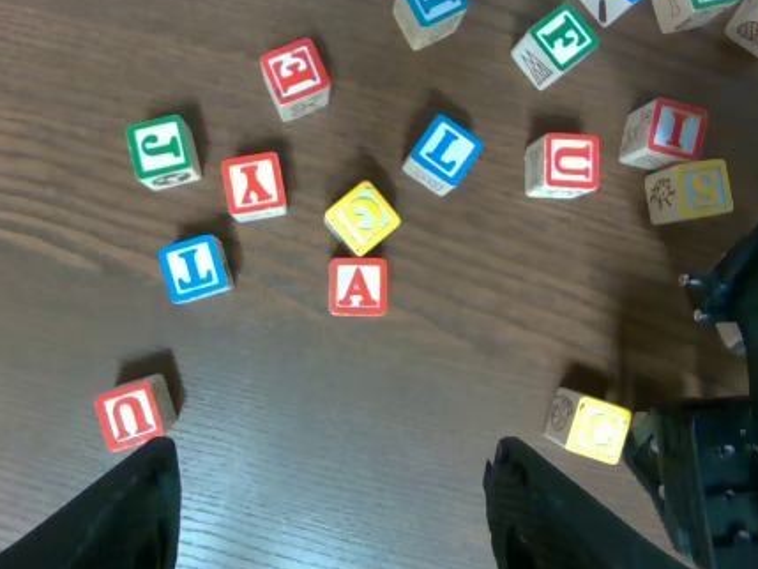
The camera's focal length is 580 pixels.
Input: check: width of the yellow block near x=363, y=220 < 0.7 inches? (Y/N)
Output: N
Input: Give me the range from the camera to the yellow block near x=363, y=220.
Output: Approximately 31 centimeters.
